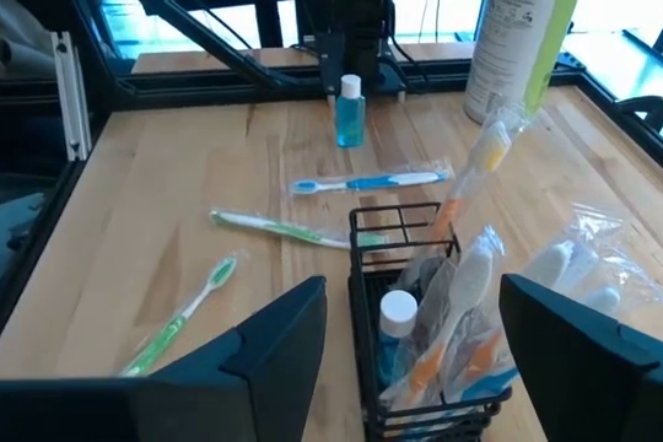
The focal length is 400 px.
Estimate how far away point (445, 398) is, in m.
0.22
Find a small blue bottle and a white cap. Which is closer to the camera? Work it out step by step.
Small blue bottle: pixel (351, 102), depth ~ 47.5 cm
White cap: pixel (397, 302), depth ~ 24.7 cm
Compare the depths: 24.7 < 47.5
Answer: white cap
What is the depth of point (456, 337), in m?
0.22
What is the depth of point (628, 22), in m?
3.07
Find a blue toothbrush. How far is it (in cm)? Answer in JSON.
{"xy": [305, 186], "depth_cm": 45.1}
